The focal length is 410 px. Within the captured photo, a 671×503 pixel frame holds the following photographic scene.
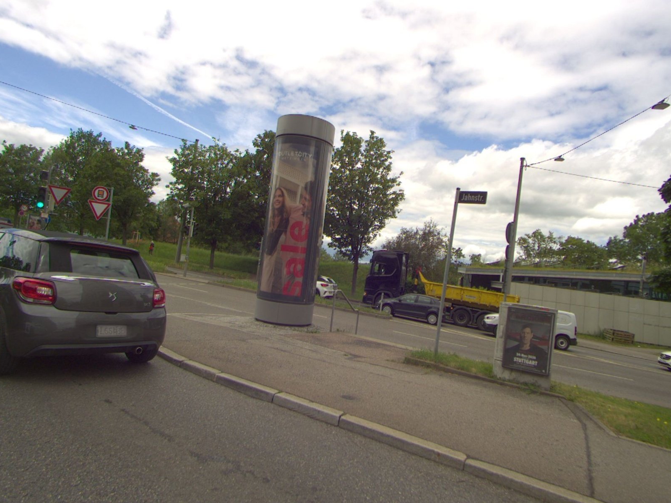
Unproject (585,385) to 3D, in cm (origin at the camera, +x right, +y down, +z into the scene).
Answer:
(806, 414, 1311)

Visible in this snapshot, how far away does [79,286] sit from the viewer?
3989 millimetres

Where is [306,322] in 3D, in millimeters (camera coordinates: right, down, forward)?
(-690, 1653, 9939)

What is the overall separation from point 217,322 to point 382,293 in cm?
1767

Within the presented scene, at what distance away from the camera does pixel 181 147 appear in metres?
34.3

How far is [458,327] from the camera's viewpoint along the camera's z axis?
74.9 ft

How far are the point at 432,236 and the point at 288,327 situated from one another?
28926mm

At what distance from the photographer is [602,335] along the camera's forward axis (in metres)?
29.9

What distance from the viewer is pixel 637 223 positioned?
56453 millimetres

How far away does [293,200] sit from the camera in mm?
9731

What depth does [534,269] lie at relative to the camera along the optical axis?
36842 millimetres

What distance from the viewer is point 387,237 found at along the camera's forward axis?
37474mm

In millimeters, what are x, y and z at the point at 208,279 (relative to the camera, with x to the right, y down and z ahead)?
(-8447, 1783, 27648)

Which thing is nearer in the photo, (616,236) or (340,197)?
(340,197)

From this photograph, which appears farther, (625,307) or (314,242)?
(625,307)

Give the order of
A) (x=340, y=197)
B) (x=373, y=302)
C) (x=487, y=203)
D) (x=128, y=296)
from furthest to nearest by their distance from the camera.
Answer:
(x=340, y=197)
(x=373, y=302)
(x=487, y=203)
(x=128, y=296)

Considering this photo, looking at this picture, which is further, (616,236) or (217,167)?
(616,236)

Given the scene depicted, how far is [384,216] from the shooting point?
27.7 meters

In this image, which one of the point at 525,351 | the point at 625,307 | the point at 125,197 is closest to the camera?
the point at 525,351

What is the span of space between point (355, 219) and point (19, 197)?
37867 millimetres

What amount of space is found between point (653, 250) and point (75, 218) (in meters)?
71.9

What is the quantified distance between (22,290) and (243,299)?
15.8 m

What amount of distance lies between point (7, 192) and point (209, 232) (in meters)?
24.1
